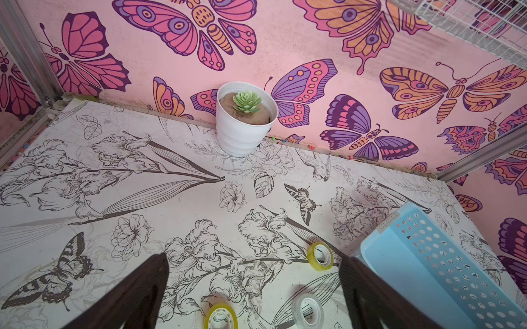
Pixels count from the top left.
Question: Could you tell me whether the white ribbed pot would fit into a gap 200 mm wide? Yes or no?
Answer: yes

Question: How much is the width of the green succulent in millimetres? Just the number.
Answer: 51

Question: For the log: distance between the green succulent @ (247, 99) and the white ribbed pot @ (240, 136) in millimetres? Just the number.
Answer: 72

